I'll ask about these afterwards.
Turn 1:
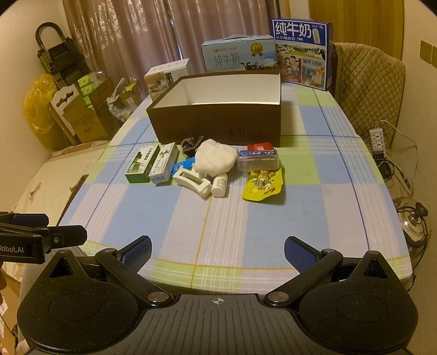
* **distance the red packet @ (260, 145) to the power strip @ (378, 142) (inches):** 30
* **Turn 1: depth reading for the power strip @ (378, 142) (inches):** 30
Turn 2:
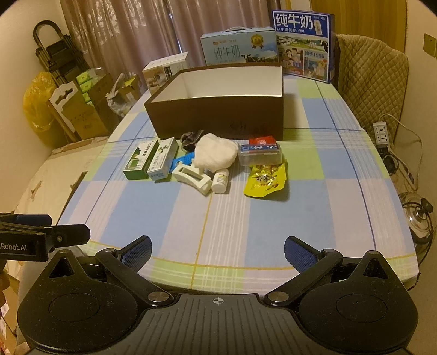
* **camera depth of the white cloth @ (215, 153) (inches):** 15
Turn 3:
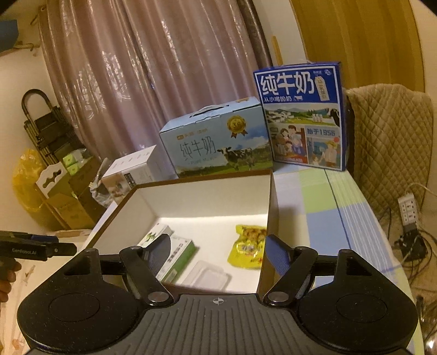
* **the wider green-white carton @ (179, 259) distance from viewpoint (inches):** 15
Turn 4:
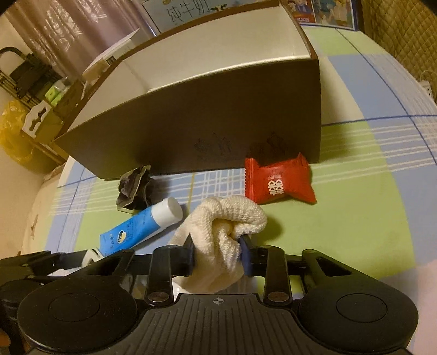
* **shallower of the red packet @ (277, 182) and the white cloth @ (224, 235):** white cloth
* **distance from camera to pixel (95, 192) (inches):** 13
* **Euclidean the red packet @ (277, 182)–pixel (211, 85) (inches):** 4
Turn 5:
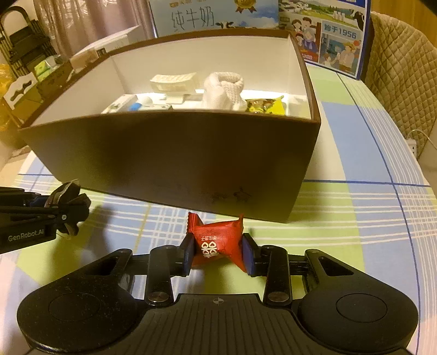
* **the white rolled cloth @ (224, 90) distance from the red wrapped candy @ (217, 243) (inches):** 7
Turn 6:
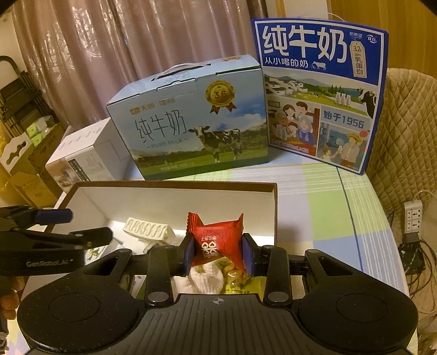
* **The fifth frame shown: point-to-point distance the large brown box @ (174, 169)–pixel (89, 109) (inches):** 11
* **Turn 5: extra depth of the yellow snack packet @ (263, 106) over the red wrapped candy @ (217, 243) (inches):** 5
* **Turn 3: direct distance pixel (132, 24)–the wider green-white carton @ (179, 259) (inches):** 62
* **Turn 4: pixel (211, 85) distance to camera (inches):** 5
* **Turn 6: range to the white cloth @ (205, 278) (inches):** 9
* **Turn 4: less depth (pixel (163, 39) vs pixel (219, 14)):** pixel (219, 14)
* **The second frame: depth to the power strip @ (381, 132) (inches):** 28
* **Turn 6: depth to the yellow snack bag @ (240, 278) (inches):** 10
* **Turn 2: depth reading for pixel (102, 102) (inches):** 46
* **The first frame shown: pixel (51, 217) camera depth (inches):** 35
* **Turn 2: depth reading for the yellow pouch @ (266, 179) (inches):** 15
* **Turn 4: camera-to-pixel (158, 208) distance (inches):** 8
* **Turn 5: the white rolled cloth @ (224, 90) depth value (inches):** 9
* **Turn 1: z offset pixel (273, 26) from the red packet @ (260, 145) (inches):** 5
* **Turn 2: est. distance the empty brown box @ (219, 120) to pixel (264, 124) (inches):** 4
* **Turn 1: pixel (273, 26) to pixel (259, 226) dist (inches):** 29
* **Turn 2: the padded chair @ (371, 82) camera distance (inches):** 24
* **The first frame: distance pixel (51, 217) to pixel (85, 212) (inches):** 30
